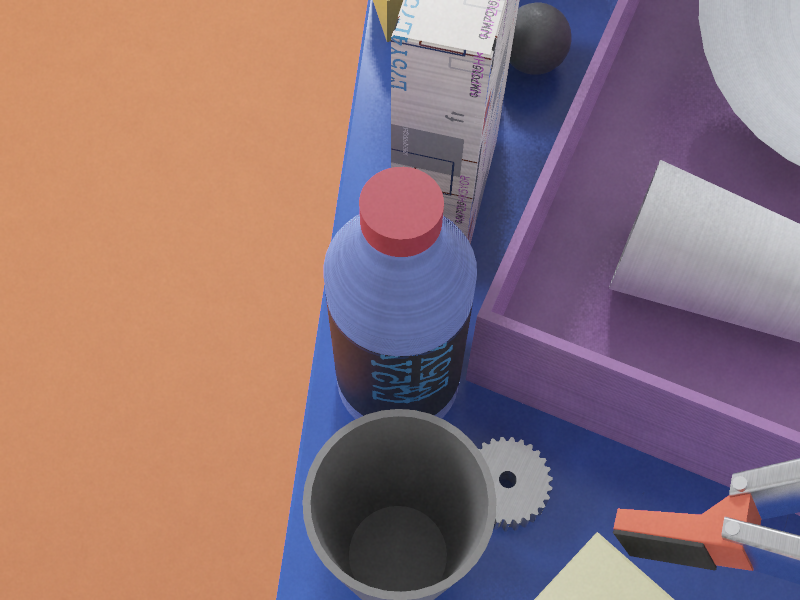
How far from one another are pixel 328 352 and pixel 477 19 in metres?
0.199

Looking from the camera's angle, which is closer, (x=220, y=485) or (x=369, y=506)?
(x=369, y=506)

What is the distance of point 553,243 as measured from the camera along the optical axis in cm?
53.9

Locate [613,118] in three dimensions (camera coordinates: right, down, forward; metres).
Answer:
(0.121, -0.103, 0.575)

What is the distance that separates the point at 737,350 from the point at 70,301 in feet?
3.814

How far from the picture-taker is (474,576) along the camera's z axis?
1.526ft

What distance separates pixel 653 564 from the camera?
0.468 meters

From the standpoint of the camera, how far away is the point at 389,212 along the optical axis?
0.356 metres

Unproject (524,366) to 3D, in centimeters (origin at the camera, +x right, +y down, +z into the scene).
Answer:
(5.7, 3.0, 46.4)

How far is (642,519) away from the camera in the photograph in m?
0.330

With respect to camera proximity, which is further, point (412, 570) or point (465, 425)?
point (465, 425)

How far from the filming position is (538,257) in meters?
0.535

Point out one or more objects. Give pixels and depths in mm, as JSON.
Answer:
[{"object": "gear", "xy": [522, 478], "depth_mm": 471}, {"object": "cup", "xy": [399, 505], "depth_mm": 474}]

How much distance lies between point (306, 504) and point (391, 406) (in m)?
0.089

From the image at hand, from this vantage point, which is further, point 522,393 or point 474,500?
point 522,393

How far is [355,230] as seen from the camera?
0.383 meters

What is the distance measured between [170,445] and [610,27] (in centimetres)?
102.2

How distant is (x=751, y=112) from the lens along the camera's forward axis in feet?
1.722
